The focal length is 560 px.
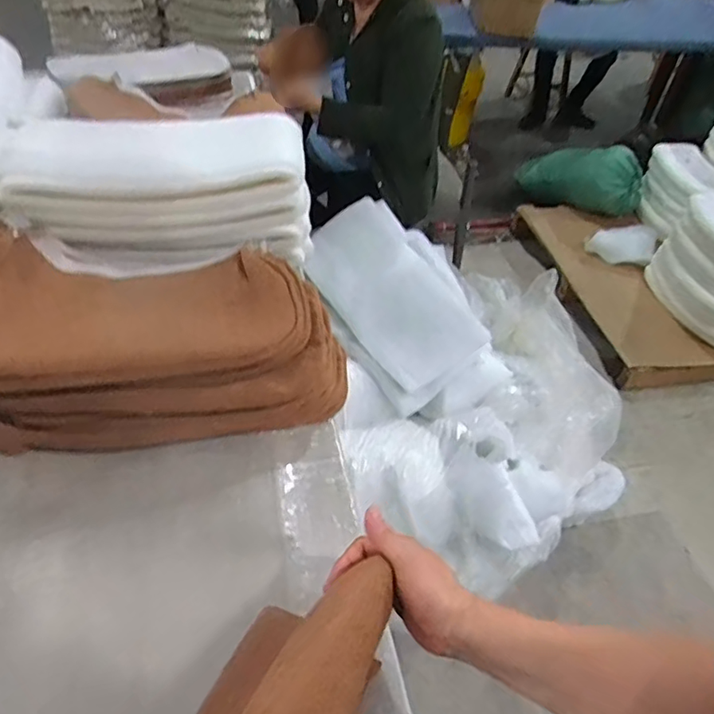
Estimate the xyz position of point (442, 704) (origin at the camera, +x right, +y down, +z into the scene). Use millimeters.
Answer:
(186, 756, 1212)

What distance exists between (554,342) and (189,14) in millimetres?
1927

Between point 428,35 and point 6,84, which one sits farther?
point 428,35

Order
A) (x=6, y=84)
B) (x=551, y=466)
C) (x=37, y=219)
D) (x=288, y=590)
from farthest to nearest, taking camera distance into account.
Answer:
1. (x=551, y=466)
2. (x=6, y=84)
3. (x=37, y=219)
4. (x=288, y=590)

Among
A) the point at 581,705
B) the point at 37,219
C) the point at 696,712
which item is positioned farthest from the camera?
the point at 37,219

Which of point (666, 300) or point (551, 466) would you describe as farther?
point (666, 300)

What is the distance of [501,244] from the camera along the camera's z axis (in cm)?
242.8

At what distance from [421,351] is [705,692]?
1.021 metres

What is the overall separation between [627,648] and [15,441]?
2.475 feet

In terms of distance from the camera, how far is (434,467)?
118.4 cm

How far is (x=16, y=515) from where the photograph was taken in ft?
2.248

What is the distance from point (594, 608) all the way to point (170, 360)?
1241 millimetres

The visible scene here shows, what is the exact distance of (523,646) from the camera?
1.469 ft

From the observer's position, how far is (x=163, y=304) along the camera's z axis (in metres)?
0.795

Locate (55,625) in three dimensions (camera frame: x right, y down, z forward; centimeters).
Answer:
(-32.7, 29.0, 60.4)

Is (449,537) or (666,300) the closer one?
(449,537)

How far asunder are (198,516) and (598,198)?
2.403 m

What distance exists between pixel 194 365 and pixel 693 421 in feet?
5.708

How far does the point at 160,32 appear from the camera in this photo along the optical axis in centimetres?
228.8

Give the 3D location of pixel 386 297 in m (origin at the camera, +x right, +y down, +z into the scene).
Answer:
(0.075, -0.150, 1.407)

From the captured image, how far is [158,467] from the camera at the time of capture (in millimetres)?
748

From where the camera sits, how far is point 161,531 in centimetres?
68.4

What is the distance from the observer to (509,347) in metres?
1.688
